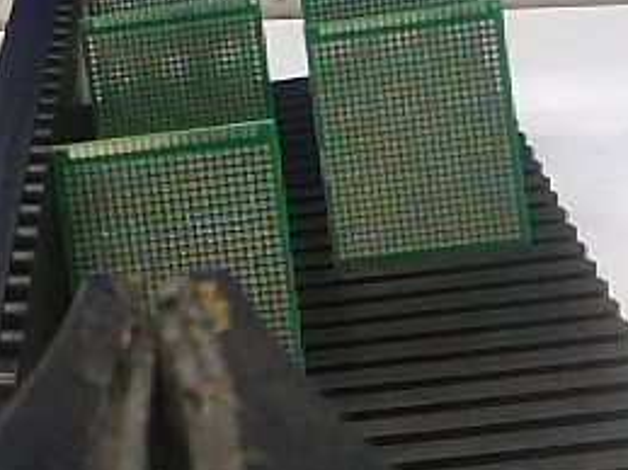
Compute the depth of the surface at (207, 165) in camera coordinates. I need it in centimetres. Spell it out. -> Thirty-one centimetres
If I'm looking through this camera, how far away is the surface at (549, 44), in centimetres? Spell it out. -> Fifty-seven centimetres
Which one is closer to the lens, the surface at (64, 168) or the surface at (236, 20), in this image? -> The surface at (64, 168)
